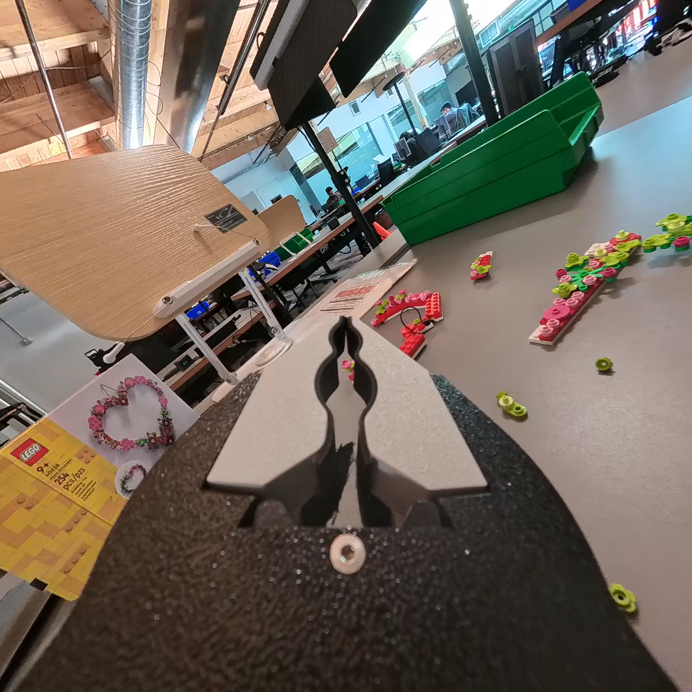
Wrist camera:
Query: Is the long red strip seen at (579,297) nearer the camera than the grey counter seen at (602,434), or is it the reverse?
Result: grey counter
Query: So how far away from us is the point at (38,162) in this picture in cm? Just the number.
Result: 395.3
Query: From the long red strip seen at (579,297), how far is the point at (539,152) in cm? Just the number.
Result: 28.3
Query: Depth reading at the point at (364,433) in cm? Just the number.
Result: 7.6
